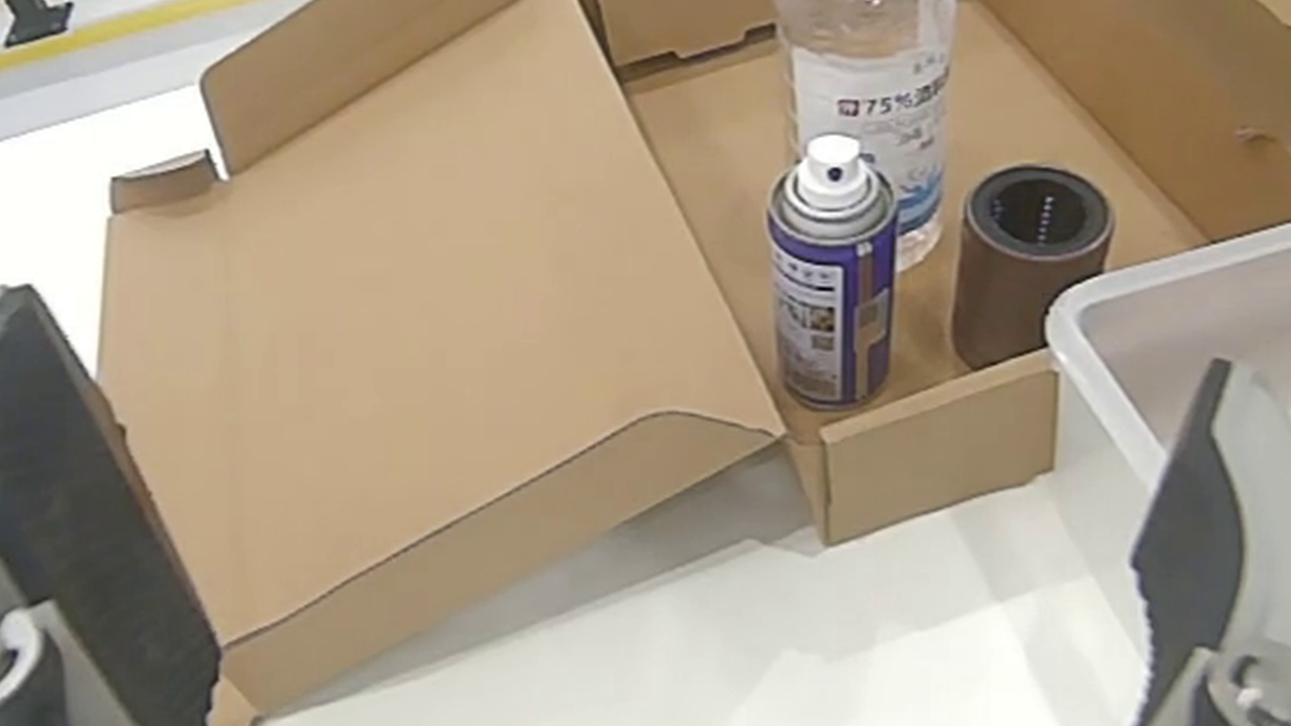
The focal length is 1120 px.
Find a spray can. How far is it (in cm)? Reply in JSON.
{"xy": [831, 217], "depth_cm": 36.8}
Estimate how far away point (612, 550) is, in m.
0.410
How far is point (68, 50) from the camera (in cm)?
236.8
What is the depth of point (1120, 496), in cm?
32.3
